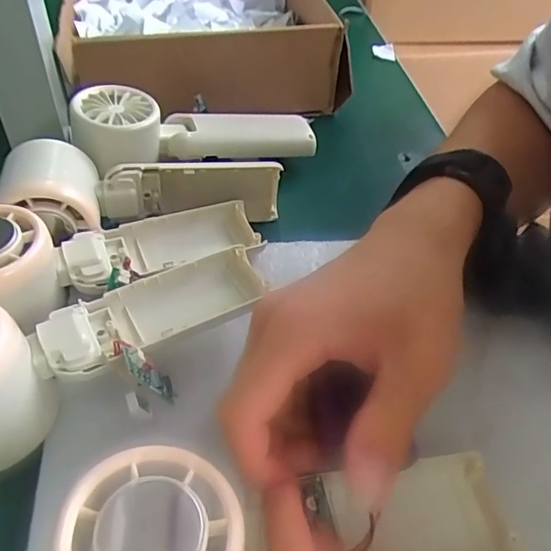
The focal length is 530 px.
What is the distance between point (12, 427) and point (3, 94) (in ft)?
0.947

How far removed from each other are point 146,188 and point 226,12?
10.67 inches

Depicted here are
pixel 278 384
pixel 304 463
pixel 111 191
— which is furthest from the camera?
pixel 111 191

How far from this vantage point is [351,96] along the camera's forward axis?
44.6 cm

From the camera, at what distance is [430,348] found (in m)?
0.188

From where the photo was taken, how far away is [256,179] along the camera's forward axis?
0.330 m

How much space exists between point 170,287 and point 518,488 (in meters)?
0.181

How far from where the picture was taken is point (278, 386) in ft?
0.599

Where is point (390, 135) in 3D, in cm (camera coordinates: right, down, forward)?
(9.5, -11.5, 43.6)

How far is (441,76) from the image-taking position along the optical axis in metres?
0.725

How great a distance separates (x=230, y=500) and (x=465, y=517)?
0.104 m

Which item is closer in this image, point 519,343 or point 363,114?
point 519,343

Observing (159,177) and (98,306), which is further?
(159,177)

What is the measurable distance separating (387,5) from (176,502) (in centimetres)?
81.0

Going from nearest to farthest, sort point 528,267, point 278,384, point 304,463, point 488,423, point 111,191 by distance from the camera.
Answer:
1. point 278,384
2. point 304,463
3. point 488,423
4. point 528,267
5. point 111,191

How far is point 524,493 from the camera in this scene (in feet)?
0.733

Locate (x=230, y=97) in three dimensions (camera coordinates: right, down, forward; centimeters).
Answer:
(-3.9, -15.2, 45.4)

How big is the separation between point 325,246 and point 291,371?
14.7 centimetres

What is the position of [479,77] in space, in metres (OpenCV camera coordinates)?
(0.281, -0.274, 0.735)

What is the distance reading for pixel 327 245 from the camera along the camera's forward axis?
1.053 feet

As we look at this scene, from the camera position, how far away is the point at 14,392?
0.686ft

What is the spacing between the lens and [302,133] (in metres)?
0.388

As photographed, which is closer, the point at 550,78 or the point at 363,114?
the point at 550,78
